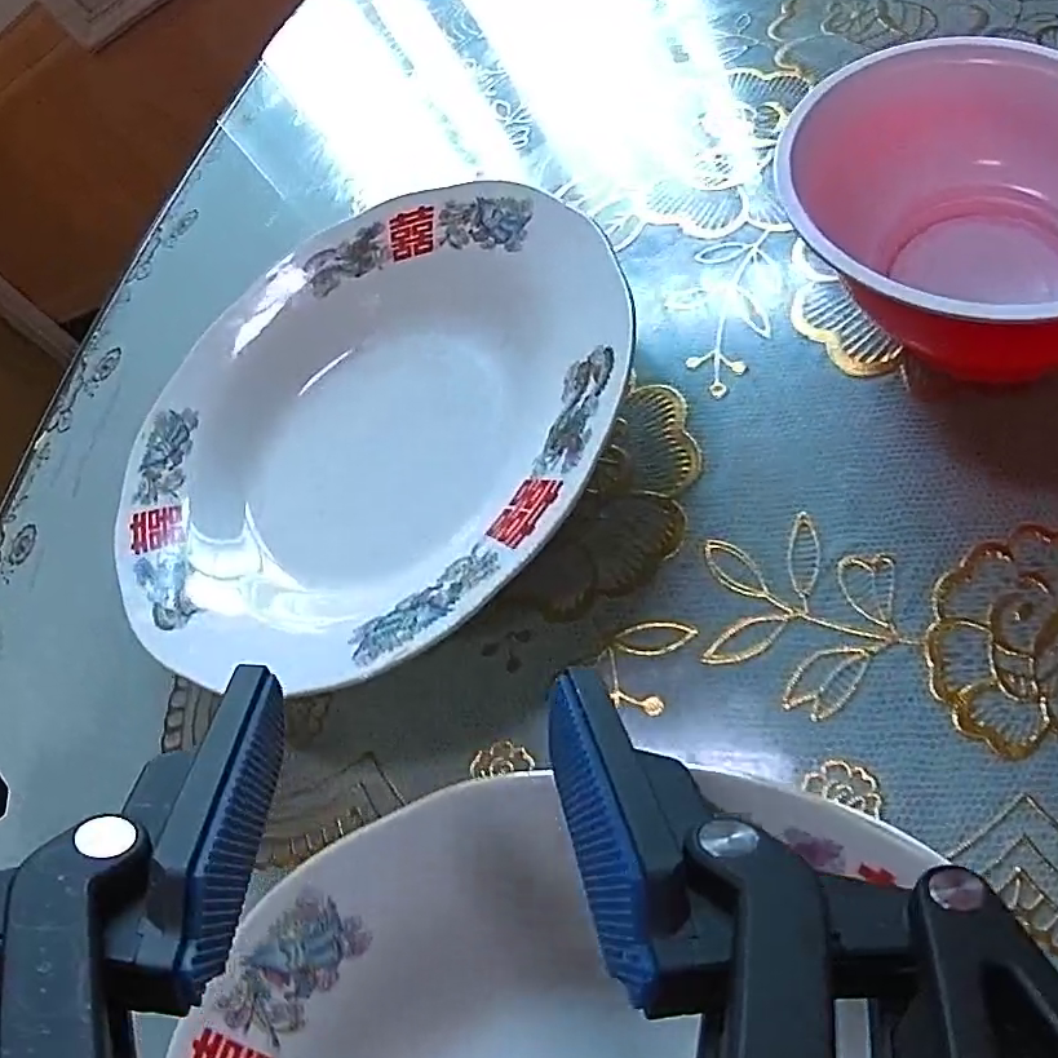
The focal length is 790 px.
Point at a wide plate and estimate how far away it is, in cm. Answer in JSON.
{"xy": [384, 426], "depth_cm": 28.6}
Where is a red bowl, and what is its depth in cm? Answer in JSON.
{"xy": [995, 199], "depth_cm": 18.7}
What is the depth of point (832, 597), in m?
0.178
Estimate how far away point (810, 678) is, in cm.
17.1
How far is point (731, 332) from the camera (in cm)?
23.7
